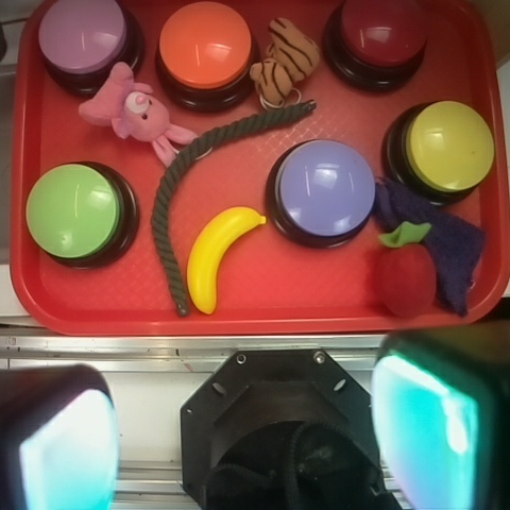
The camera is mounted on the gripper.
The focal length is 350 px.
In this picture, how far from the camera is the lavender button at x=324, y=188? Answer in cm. About 25.9 centimetres
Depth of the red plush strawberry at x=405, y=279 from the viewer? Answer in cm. About 25.5 centimetres
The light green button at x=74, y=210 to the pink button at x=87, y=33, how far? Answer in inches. About 5.5 inches
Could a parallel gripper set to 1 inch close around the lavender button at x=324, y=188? No
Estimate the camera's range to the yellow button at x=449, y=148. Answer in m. About 0.268 metres
